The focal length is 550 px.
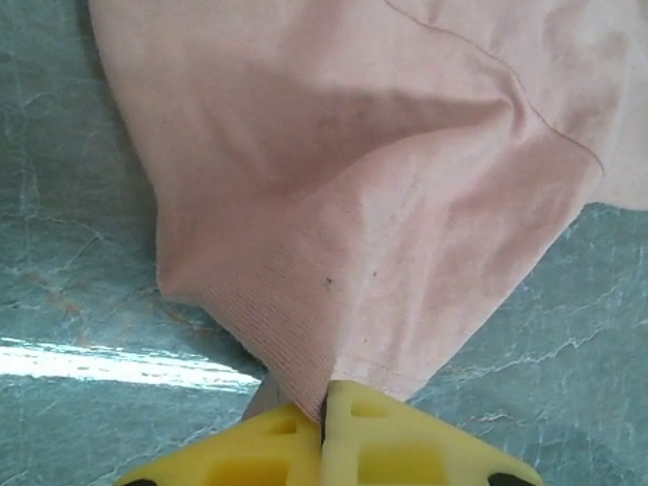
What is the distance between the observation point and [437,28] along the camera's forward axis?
18.6 centimetres

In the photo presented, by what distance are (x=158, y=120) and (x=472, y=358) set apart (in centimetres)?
16.4

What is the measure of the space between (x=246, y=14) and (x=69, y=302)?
0.092 metres

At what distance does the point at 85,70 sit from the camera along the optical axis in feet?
0.440

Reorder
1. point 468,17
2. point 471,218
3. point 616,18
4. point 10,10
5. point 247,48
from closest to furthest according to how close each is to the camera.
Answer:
point 10,10 → point 247,48 → point 468,17 → point 471,218 → point 616,18

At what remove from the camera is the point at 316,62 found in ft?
0.540

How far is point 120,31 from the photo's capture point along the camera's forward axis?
0.439 ft

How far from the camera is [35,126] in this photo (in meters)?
0.131

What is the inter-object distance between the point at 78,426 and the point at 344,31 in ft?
0.457

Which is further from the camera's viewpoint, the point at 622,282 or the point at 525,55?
the point at 622,282

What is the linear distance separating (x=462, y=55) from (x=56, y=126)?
0.136m

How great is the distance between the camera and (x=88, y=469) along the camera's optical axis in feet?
0.523

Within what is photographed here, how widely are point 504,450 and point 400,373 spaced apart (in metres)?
0.090

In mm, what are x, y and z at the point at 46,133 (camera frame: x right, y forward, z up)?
(-69, 133, 27)

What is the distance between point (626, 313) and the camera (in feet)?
0.971

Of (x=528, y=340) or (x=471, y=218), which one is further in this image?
(x=528, y=340)

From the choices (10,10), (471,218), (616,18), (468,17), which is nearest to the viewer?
(10,10)

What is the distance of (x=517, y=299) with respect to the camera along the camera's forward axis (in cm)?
24.4

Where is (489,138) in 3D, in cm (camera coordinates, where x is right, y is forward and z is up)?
(6.2, 20.6, 3.9)

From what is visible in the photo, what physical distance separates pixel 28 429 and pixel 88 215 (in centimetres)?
6.0

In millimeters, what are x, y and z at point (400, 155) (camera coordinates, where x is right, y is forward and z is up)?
(25, 182, 29)

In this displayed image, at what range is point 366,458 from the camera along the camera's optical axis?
74 millimetres

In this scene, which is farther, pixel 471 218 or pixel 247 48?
pixel 471 218
